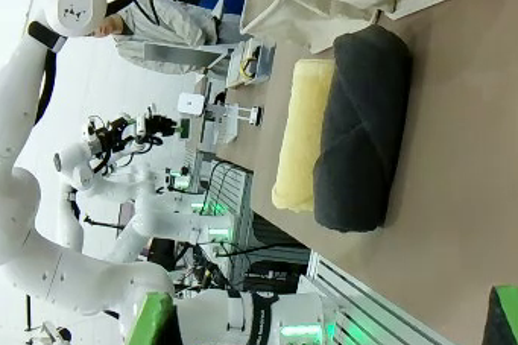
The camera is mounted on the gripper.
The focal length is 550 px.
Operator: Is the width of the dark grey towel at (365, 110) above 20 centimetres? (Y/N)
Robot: N
